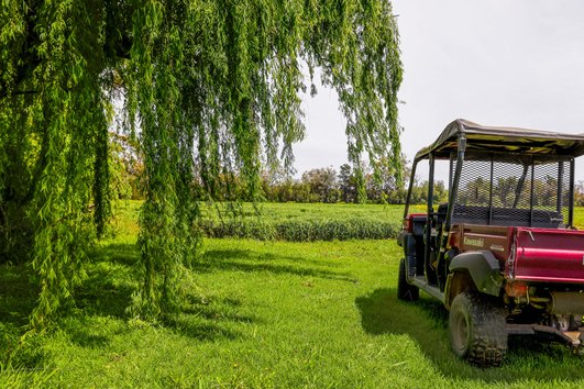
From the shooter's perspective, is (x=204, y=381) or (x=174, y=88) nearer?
(x=204, y=381)

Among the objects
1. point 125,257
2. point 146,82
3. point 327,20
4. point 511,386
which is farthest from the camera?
point 125,257

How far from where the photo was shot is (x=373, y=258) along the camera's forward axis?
1350cm

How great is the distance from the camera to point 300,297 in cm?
706

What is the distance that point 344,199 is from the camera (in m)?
73.3

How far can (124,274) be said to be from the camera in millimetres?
8276

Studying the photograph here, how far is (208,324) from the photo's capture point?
5.28 meters

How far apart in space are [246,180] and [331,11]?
8.71ft

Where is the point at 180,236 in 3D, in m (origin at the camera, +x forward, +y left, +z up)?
(5.00, 1.26, -0.50)

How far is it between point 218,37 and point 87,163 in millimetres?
2162

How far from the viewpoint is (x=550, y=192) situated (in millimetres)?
5467

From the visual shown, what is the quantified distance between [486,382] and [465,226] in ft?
5.84

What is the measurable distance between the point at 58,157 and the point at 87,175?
0.59m

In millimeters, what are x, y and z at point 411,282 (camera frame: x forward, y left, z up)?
(6320, -1843, -1359)

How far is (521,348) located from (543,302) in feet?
2.84

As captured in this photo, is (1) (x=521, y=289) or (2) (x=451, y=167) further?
(2) (x=451, y=167)

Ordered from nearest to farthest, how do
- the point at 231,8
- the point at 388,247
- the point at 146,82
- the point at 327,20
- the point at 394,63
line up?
the point at 146,82
the point at 231,8
the point at 327,20
the point at 394,63
the point at 388,247

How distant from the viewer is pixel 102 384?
11.8 ft

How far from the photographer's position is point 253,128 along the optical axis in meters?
6.65

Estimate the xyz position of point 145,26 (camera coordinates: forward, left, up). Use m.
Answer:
(4.34, 1.39, 1.60)

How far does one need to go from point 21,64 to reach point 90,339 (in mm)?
3165

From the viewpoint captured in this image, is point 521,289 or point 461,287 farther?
point 461,287

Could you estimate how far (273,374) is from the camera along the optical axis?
11.8 ft
